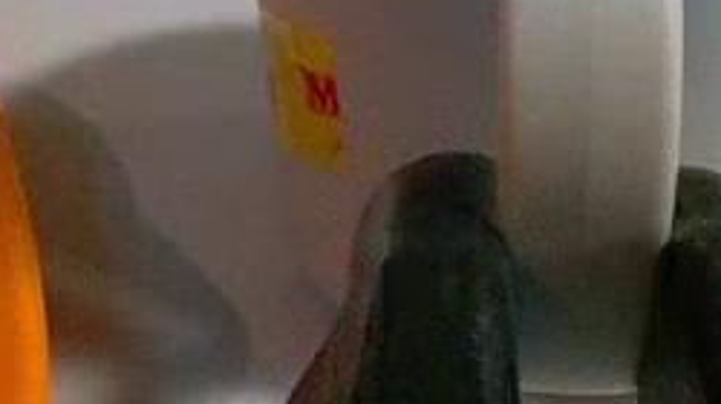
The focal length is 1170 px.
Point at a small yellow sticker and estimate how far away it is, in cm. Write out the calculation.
Location: (298, 93)
Opposite edges: (296, 23), (314, 164)
Span in pixels = √((314 − 296)² + (164 − 23)²) = 142 px
True span ≈ 1.8 cm
Distance = focal length × true span / span in pixels = 1170 × 1.8 / 142 = 14.8 cm
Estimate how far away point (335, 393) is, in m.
0.068
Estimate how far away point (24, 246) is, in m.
0.156
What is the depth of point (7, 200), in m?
0.161
